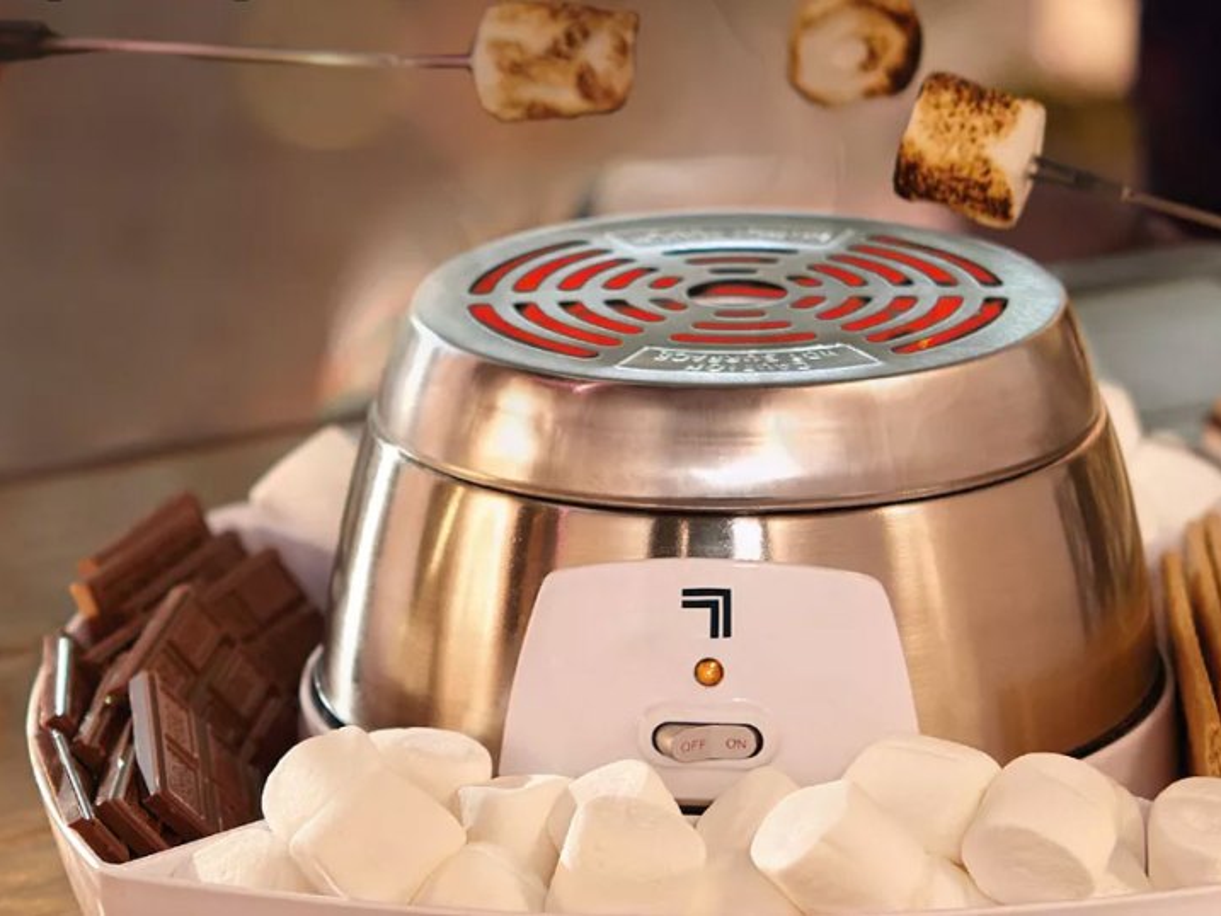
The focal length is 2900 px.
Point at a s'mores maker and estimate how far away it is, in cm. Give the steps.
Location: (738, 508)
Edge pixels: (348, 508), (1128, 501)
Size in the image = sqrt((1128 - 348)**2 + (508 - 501)**2) = 780 px
Actual size ~ 13.8 cm
Depth = focal length * actual size / size in the image = 2900 * 13.8 / 780 = 51.3 cm
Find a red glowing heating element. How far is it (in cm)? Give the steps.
Location: (734, 298)
Edge pixels: (467, 309), (1002, 298)
Size in the image = sqrt((1002 - 467)**2 + (309 - 298)**2) = 535 px
Actual size ~ 10.3 cm
Depth = focal length * actual size / size in the image = 2900 * 10.3 / 535 = 55.8 cm
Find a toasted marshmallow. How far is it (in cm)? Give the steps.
Location: (969, 148)
Edge pixels: (911, 114), (1029, 188)
Size in the image = sqrt((1029 - 911)**2 + (188 - 114)**2) = 139 px
Actual size ~ 2.7 cm
Depth = focal length * actual size / size in the image = 2900 * 2.7 / 139 = 56.3 cm
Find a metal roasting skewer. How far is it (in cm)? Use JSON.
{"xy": [55, 46], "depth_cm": 57.9}
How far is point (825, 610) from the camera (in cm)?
50.3
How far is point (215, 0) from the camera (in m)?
0.736
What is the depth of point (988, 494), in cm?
51.4
